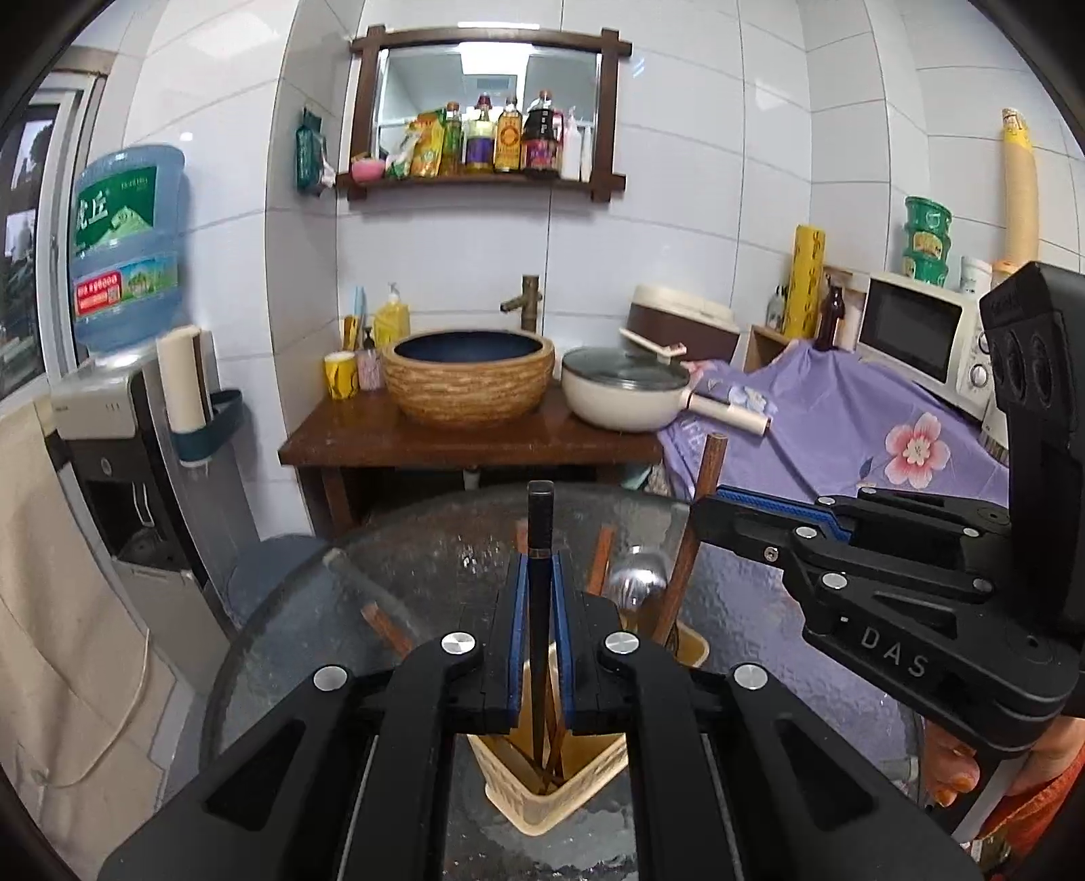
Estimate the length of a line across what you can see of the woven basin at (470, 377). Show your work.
Actual span ≈ 35.5 cm
Edges: (382, 378), (551, 378)
Span in pixels = 551 - 382 = 169 px
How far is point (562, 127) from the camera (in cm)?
80.8
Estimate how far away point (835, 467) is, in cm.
73.1
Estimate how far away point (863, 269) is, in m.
0.85
